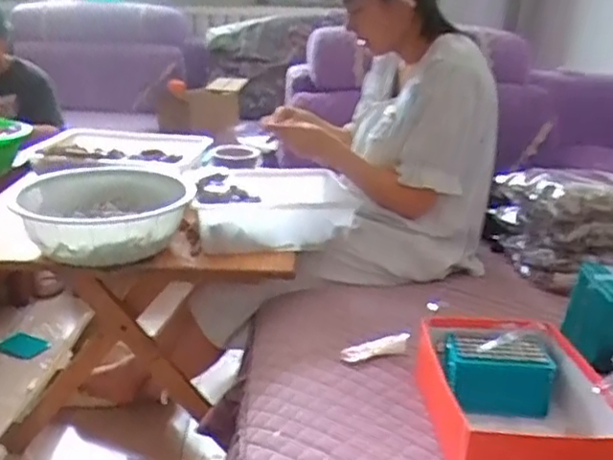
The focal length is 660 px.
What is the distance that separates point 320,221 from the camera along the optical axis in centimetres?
128.9

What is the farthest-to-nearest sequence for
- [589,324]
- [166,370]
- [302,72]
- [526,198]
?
[302,72], [526,198], [166,370], [589,324]

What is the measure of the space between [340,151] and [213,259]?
33.2 cm

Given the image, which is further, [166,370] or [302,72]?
[302,72]

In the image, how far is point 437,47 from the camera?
4.564 ft

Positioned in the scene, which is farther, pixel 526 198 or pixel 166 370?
pixel 526 198

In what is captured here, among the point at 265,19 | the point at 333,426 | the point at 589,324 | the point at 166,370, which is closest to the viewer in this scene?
the point at 333,426

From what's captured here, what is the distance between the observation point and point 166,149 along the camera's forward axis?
1.594 metres

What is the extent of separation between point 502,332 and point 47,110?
1.846 metres

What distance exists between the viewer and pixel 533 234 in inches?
59.81

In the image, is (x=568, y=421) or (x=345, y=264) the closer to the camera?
(x=568, y=421)

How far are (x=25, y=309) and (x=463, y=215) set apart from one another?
1450mm

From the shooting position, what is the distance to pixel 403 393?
3.211 ft

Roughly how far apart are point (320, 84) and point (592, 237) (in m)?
0.964

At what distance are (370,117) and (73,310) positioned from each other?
1303 millimetres

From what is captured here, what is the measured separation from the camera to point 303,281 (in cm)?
137.5

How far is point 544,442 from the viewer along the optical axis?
28.64 inches

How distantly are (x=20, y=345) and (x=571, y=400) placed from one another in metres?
1.562

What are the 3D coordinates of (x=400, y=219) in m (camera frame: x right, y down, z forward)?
(0.197, -0.021, 1.391)

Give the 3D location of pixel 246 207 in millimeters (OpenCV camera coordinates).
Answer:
(-112, -42, 1227)

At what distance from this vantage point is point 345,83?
1941 mm

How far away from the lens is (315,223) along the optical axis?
4.232 ft

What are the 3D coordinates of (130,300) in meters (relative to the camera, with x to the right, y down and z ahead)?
(-0.339, 0.136, 1.262)
